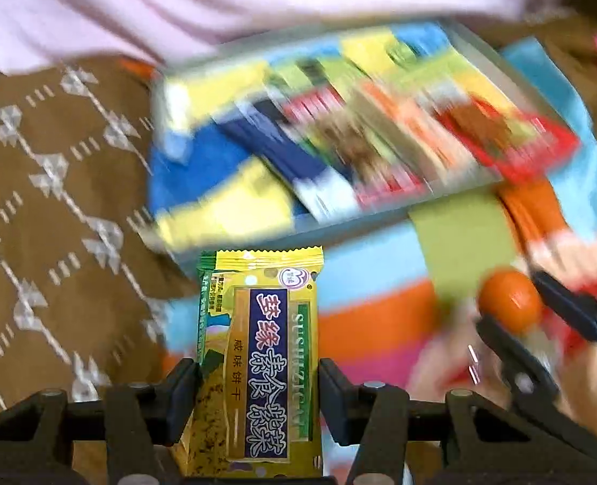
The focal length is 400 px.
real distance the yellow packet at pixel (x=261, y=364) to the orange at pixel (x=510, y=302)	4.7 in
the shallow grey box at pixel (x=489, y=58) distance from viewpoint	14.5 in
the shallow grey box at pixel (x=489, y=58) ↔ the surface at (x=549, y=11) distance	6.7 in
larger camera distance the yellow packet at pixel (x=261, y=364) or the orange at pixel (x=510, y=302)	The orange
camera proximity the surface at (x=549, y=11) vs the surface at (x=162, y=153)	The surface at (x=162, y=153)
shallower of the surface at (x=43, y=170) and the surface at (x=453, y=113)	The surface at (x=43, y=170)
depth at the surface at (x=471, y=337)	10.3 in
